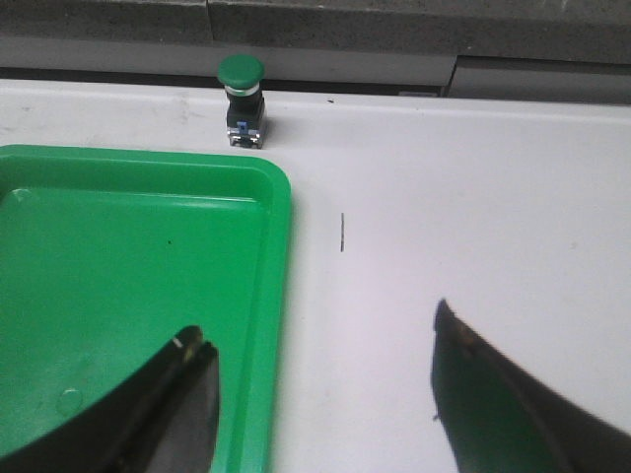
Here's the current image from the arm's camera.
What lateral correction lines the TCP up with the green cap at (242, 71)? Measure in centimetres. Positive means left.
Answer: 6.2
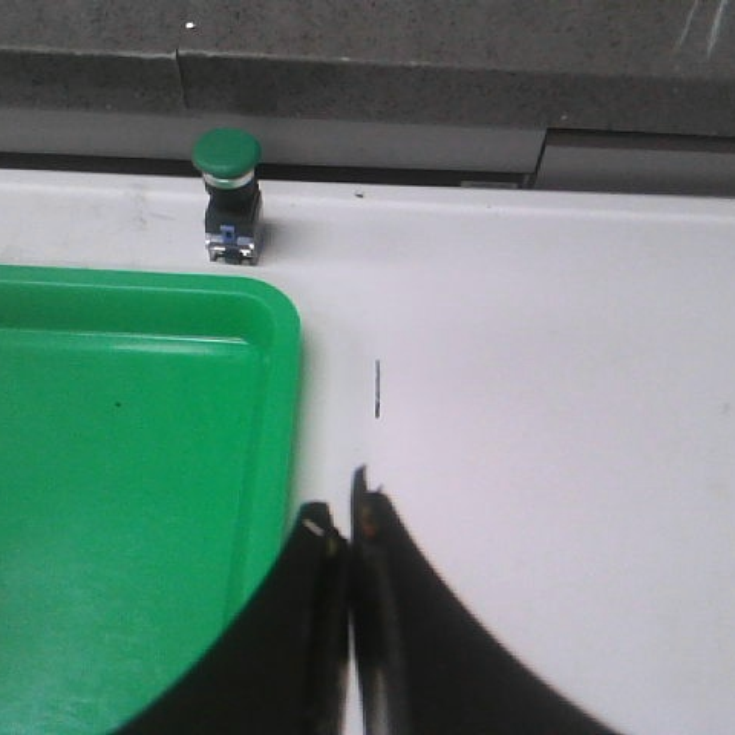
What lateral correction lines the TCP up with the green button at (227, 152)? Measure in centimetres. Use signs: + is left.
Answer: 6.3
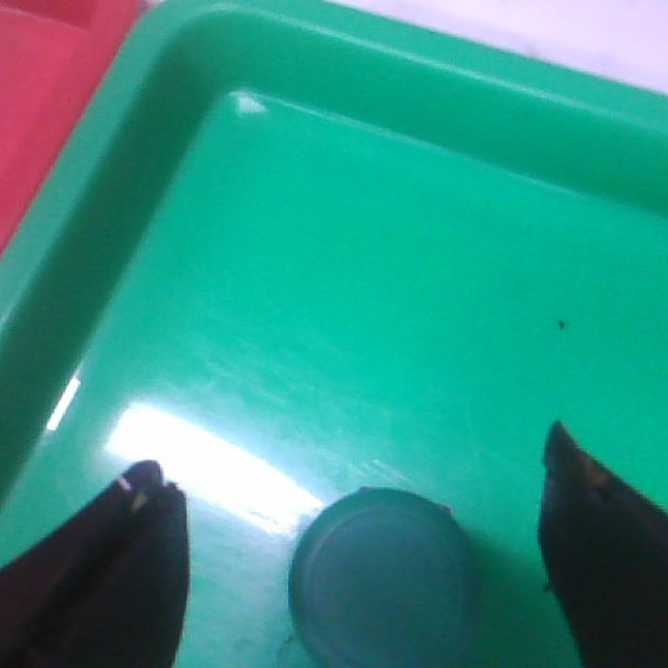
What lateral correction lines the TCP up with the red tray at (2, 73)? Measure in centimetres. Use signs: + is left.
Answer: 13.7
